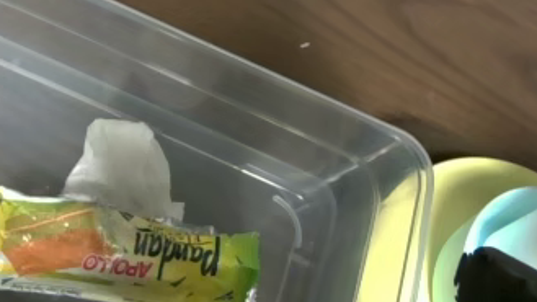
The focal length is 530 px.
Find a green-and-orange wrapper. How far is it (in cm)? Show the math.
Location: (57, 245)
Endpoints: (108, 300), (122, 212)
Apparent size = sqrt((122 - 108)**2 + (300 - 212)**2) = 89 px
Actual size ~ 3.9 cm
Depth = focal length * actual size / apparent size = 530 * 3.9 / 89 = 23.2 cm
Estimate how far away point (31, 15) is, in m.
0.256
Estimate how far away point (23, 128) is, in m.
0.296
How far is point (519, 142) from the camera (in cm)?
36.7
